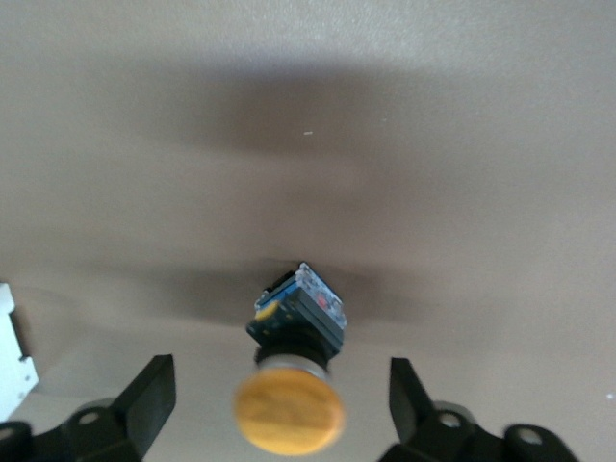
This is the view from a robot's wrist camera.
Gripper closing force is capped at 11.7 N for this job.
Depth estimate for the spot at (x=232, y=322), please. [inches] Tell me briefly.
Somewhere near 8.0 inches.
I want to know how far the spot at (x=377, y=89) is from the camera. [inches] Tell me briefly.
Close to 6.1 inches.
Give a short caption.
Gripper jaws around a yellow-topped object
the spot at (x=289, y=410) or the spot at (x=152, y=354) nearer to camera
Tell me briefly.
Closer: the spot at (x=289, y=410)
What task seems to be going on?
A gripper seems to be picking up or placing an object on a pale surface.
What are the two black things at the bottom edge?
The gripper's fingers
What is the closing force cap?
The closing force is capped at 11.7 N.
